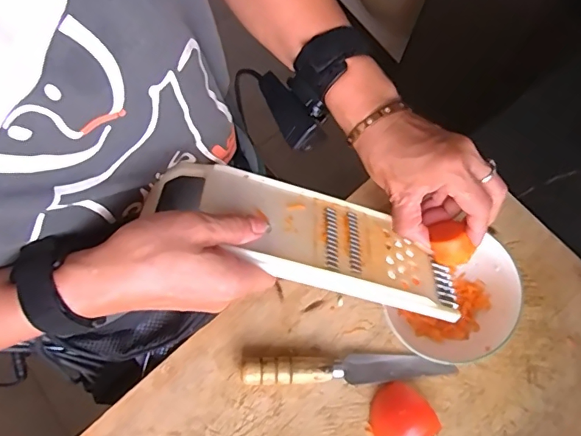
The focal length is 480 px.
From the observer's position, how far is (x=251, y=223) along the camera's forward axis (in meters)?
0.33

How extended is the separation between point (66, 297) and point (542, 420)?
43.6 centimetres

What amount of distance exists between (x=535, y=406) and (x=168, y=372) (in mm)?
353

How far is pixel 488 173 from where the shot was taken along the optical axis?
357 mm

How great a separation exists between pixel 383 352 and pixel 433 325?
2.18 inches

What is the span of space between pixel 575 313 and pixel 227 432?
14.25 inches

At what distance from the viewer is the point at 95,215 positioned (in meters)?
0.31

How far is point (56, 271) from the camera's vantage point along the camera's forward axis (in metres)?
0.28

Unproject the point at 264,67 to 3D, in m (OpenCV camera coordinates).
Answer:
(-0.045, -0.261, 0.836)

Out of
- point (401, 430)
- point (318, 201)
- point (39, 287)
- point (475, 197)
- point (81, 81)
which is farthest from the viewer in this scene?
point (401, 430)

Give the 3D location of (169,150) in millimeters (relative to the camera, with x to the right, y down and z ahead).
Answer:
(-81, -45, 323)

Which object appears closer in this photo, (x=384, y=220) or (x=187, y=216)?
(x=187, y=216)

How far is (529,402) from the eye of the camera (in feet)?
1.52

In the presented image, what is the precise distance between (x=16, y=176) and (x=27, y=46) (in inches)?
2.63

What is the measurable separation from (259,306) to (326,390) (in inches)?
4.07

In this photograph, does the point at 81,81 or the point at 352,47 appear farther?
the point at 352,47

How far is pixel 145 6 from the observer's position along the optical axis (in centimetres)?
24.6

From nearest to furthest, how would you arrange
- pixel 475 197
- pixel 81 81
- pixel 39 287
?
pixel 81 81
pixel 39 287
pixel 475 197

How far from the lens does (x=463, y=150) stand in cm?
34.3

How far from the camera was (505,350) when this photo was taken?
0.48m

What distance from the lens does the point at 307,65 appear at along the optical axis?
35.9cm

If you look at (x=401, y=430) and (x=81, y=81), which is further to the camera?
(x=401, y=430)

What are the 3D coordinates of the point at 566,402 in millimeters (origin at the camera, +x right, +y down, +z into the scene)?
(264, 177, 462)
